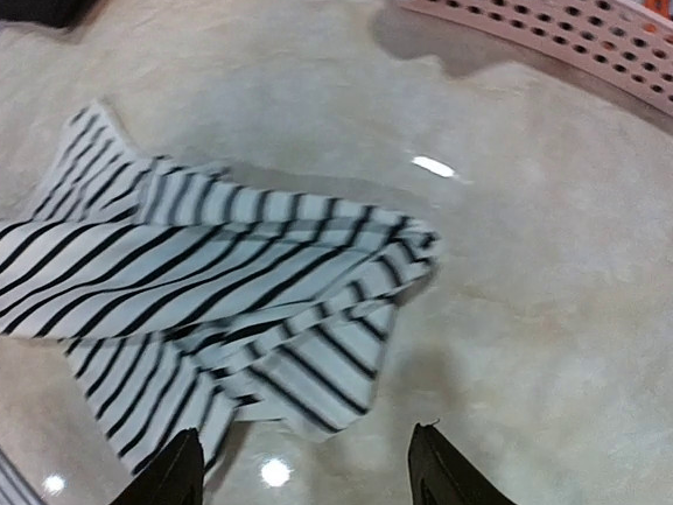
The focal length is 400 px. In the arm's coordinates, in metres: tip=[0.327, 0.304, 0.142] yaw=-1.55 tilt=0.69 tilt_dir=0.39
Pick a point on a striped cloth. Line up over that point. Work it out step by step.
Striped cloth: at (208, 301)
Where the gripper would land: (369, 381)
Error right in the picture ~ -0.091 m
Error up in the picture ~ 0.048 m
Picture right, in the arm's axes = (cos(yaw), sin(yaw)) = (cos(-1.55), sin(-1.55)) = (0.021, -1.000)
Picture up, in the arm's axes = (-sin(yaw), cos(yaw)) = (1.000, 0.021)
Move = error right * picture right + error up * picture up = -0.091 * (0.021, -1.000) + 0.048 * (1.000, 0.021) = (0.046, 0.092) m
New position = tip + move = (0.327, 0.304) + (0.046, 0.092) = (0.373, 0.396) m
Distance to move = sqrt(0.046**2 + 0.092**2) = 0.103 m
Lined up to begin with (within 0.02 m)? 0.103 >= 0.02, so no
